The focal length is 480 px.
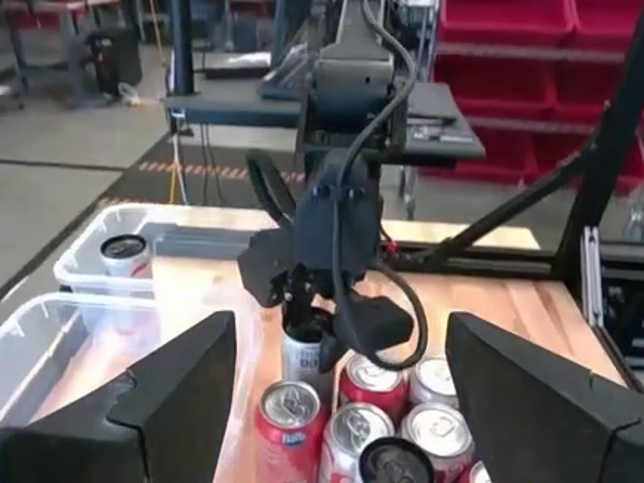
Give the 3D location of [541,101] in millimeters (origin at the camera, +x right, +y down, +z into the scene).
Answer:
(1125, -720, 2520)

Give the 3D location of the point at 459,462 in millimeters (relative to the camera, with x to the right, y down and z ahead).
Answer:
(112, 182, 395)

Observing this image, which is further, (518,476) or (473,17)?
(473,17)

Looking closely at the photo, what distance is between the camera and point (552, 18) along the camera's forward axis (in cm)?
242.3

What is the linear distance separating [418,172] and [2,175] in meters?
2.80

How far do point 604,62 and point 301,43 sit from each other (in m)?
1.84

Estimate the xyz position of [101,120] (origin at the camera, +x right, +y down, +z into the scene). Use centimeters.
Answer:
(-197.9, -108.0, 420.2)

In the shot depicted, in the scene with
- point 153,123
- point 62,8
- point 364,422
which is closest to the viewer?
point 364,422

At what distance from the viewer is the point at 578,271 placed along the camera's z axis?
803 millimetres

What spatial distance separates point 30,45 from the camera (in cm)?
509.8

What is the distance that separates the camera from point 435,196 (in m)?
2.76

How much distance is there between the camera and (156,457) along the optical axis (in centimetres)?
6.0

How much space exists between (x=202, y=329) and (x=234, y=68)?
1436 mm

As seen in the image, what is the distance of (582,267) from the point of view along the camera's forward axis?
779mm

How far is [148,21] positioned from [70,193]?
3.41m

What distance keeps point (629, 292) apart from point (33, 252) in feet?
8.38

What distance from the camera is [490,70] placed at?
2557 mm

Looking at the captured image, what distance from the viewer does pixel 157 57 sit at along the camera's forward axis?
5.59 meters

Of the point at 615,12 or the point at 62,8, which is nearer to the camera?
the point at 615,12

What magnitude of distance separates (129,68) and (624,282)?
17.275 ft

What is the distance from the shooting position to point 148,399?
2.52 inches

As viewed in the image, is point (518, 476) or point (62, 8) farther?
point (62, 8)

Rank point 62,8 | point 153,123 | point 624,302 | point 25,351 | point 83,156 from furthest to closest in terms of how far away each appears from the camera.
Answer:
point 62,8 > point 153,123 > point 83,156 > point 624,302 > point 25,351
